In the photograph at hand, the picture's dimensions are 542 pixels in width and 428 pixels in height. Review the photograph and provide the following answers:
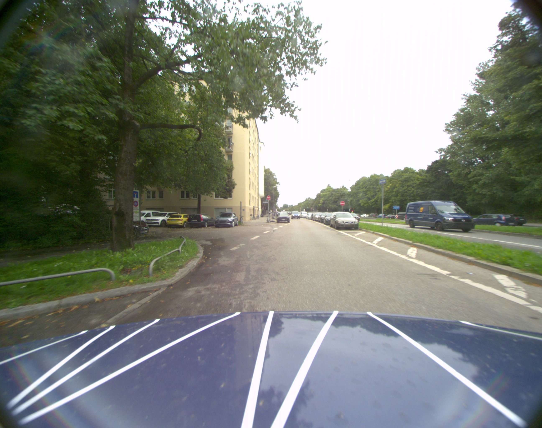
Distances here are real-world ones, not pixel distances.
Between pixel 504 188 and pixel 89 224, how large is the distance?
57109 mm

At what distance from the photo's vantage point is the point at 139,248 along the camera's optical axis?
7.33 metres

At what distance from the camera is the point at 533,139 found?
1154 cm

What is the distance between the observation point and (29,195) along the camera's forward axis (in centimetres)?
811

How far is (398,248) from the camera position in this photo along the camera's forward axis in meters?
7.71

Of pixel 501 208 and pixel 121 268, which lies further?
pixel 501 208

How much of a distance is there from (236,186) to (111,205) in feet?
79.9

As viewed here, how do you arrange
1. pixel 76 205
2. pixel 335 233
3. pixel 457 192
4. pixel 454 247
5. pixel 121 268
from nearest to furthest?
pixel 121 268, pixel 454 247, pixel 76 205, pixel 335 233, pixel 457 192

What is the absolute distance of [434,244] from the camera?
731cm

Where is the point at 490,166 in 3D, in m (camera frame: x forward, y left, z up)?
(35.55, -40.84, 9.35)

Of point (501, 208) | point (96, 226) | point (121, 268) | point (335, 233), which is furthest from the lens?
point (501, 208)

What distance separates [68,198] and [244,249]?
8493 mm

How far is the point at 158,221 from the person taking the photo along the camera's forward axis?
19634mm

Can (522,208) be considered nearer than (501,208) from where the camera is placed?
Yes

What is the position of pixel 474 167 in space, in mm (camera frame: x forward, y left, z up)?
(35299, -37619, 9089)

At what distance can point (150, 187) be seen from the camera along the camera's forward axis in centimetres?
1358

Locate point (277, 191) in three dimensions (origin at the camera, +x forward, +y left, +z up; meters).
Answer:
(67.64, -2.05, 8.84)

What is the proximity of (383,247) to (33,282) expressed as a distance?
10236mm

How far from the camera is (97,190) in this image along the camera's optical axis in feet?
36.3

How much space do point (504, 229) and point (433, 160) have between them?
44.2m

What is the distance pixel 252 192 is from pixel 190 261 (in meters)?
31.6

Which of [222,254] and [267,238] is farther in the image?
[267,238]

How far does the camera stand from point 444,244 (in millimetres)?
6959
